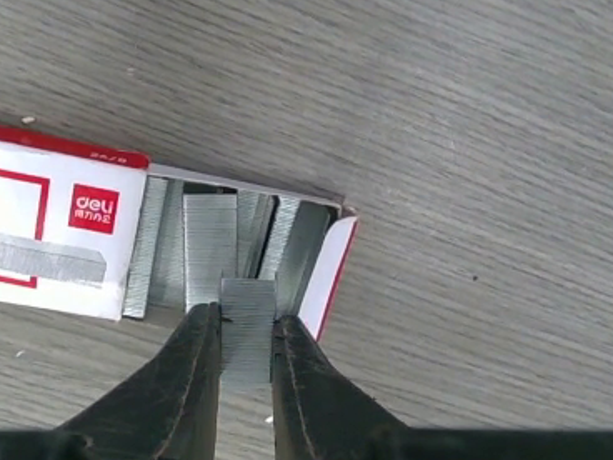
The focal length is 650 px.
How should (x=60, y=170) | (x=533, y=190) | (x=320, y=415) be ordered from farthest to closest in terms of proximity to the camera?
(x=533, y=190) > (x=60, y=170) > (x=320, y=415)

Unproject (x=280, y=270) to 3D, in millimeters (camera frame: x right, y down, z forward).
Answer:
(-6, 10, 157)

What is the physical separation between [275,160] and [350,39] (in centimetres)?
3.2

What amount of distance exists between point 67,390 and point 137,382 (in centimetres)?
8.5

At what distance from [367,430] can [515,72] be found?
10.4cm

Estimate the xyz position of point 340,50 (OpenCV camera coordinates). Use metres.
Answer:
(0.007, -0.040, 0.148)

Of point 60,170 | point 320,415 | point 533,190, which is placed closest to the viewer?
point 320,415

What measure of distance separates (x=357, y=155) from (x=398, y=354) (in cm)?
5.7

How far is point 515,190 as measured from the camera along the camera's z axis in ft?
0.54

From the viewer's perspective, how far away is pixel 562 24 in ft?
0.50

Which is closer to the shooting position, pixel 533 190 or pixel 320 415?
pixel 320 415

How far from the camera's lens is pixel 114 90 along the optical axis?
14.4cm

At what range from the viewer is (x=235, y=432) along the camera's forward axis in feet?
0.59

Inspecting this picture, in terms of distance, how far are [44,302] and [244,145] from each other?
0.06m

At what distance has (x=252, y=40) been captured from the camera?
0.14 meters

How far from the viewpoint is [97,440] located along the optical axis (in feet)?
0.24

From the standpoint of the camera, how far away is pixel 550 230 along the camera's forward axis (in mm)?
170

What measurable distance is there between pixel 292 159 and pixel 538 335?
3.33 inches

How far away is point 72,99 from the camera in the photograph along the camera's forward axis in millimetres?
144

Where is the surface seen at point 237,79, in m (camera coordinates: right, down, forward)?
(-0.016, -0.034, 0.147)

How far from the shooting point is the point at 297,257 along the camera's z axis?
0.15 m

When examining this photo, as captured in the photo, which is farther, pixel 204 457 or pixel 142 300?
pixel 142 300

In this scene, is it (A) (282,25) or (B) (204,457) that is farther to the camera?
(A) (282,25)
